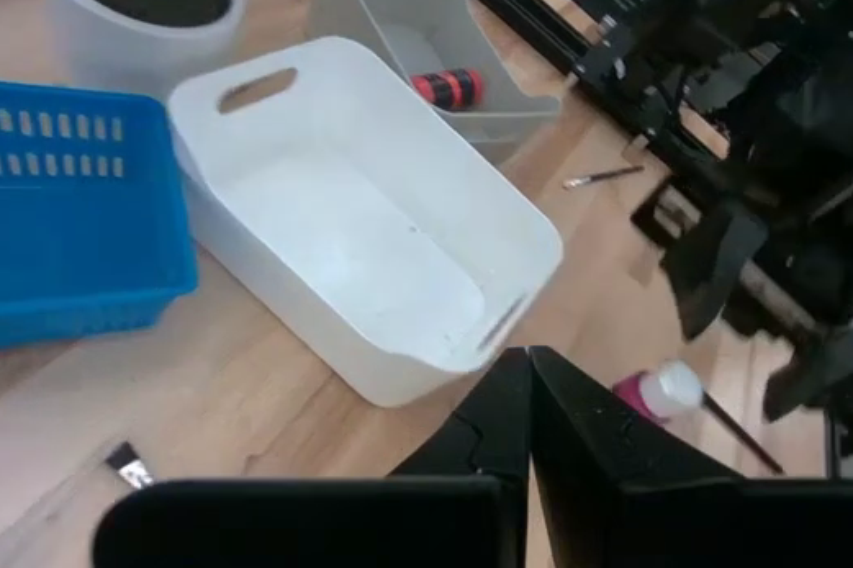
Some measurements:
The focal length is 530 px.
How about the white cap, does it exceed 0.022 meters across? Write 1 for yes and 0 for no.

1

